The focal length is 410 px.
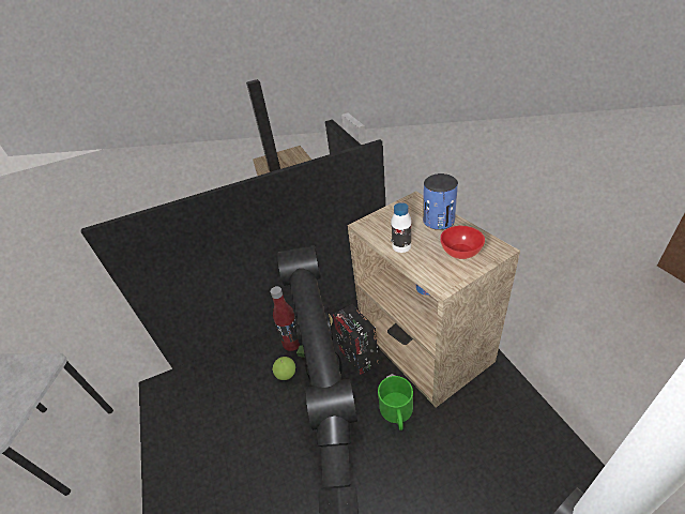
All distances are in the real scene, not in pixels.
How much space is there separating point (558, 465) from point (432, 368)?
350 mm

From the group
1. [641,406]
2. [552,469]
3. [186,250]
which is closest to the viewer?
[552,469]

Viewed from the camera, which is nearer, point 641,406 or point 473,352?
point 473,352

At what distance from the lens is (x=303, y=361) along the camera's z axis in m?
1.196

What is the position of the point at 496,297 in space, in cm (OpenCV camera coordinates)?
(34.4, 9.0, 91.1)

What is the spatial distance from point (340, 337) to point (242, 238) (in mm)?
547

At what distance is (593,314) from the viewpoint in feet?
7.225

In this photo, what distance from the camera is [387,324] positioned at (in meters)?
1.246

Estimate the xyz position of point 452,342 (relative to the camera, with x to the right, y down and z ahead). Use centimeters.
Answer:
(24.2, 18.8, 89.9)

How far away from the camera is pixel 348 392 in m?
0.732

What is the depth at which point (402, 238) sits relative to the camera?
875 millimetres

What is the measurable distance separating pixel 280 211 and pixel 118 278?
1.908 feet

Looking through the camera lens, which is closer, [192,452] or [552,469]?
[552,469]

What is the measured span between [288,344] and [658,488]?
90.1 cm

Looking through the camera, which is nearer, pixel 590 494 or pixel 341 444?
pixel 590 494

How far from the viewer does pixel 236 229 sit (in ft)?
4.636

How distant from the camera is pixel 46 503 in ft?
5.825

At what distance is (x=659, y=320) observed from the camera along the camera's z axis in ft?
6.970

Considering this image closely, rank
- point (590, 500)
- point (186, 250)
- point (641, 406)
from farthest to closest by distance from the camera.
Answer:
point (641, 406), point (186, 250), point (590, 500)

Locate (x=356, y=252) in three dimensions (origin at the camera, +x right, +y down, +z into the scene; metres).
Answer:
(0.037, -0.012, 1.049)

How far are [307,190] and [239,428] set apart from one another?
2.601ft

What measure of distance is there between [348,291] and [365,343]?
75.4cm

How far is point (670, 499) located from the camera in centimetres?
152.9
